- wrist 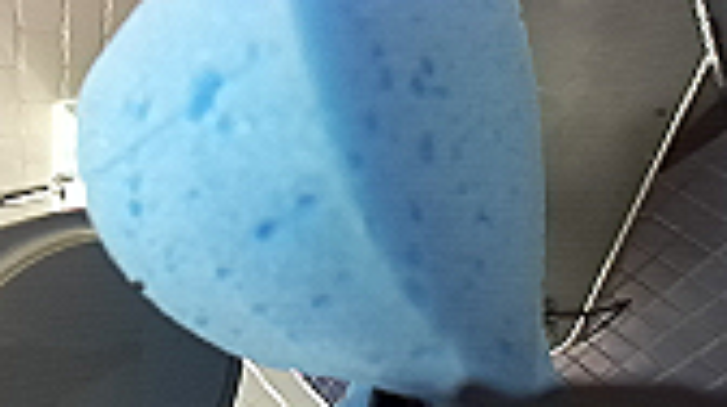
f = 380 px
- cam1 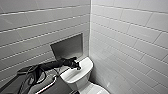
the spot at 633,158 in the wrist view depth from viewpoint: 37.0 cm
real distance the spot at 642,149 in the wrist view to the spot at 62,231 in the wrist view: 45.5 cm
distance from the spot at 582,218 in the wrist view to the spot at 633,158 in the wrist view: 7.6 cm
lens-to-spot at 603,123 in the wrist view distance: 37.7 cm
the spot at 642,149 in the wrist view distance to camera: 36.5 cm
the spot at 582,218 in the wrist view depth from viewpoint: 40.3 cm
